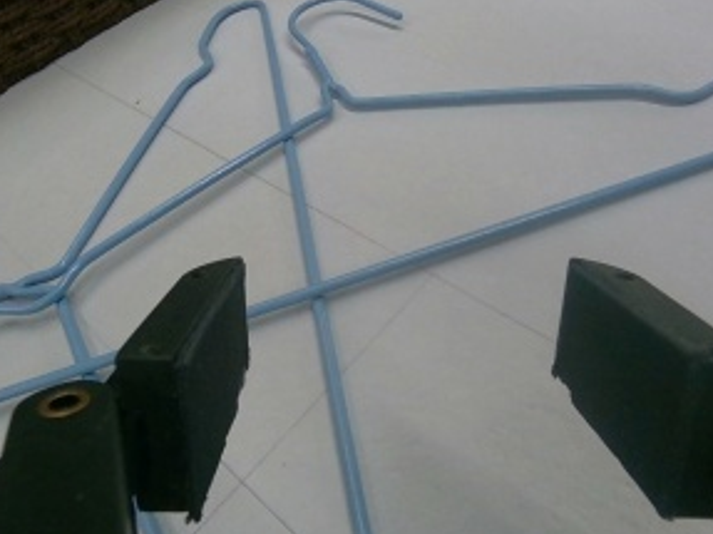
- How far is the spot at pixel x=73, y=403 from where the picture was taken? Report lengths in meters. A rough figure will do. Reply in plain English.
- Looking through the camera, the spot at pixel x=73, y=403 is about 0.07 m away.
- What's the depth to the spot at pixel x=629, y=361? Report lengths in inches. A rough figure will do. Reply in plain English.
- Along the camera's viewing axis, the spot at pixel x=629, y=361 is 3 in out.
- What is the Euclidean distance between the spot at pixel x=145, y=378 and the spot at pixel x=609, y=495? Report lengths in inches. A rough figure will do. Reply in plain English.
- As the crow flies, the spot at pixel x=145, y=378 to the spot at pixel x=609, y=495 is 5 in.
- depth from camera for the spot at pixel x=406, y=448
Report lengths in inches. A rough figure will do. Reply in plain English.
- Seen from the camera, the spot at pixel x=406, y=448 lies at a depth of 6 in.
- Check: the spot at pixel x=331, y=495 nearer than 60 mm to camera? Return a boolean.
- false
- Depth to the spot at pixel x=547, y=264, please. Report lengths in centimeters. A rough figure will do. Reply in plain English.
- The spot at pixel x=547, y=264 appears at a camera distance of 19 cm.
